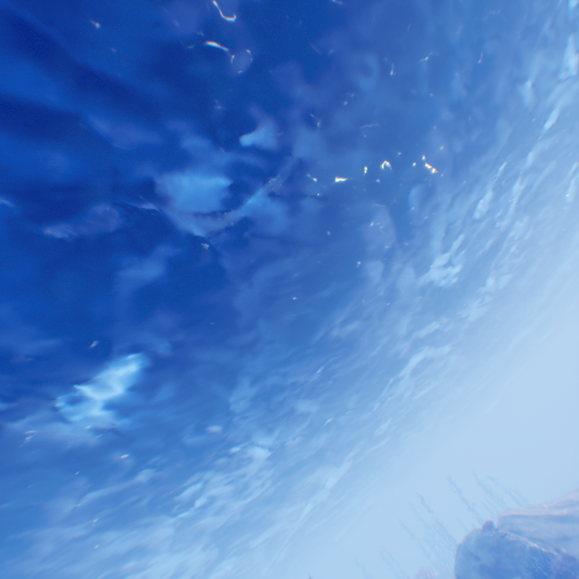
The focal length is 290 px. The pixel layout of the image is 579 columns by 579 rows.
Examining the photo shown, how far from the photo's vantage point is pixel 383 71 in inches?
297

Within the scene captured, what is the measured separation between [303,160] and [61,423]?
396 inches

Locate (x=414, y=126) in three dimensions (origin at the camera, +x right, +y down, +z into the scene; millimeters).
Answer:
(3933, -5125, 9086)

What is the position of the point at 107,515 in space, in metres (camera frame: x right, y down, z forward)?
(-7.45, 9.22, 11.83)

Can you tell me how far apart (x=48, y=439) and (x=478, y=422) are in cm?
8350

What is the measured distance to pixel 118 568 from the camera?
14820 millimetres

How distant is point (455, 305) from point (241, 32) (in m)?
19.3

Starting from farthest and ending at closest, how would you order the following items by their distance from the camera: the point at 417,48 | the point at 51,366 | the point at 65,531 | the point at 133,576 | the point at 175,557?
the point at 175,557
the point at 133,576
the point at 65,531
the point at 417,48
the point at 51,366

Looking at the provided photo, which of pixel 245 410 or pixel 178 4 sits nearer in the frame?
pixel 178 4

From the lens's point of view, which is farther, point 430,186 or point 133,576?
point 133,576

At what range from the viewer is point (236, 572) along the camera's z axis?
90.6ft

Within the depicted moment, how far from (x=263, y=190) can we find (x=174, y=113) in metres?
2.63

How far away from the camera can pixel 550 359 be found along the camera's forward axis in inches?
3063

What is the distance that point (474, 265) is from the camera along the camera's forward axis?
1741 cm

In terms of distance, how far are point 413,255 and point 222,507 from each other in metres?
18.1

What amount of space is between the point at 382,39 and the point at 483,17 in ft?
12.5

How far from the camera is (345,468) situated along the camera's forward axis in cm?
2756

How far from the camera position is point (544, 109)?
40.4 feet

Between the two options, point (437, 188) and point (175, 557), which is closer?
point (437, 188)

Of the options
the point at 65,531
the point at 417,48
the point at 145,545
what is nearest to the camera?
the point at 417,48

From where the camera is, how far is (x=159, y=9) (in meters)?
4.84

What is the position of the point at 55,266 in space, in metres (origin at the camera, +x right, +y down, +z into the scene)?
(-4.92, -0.48, 6.09)

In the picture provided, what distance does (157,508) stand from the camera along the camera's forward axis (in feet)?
44.8
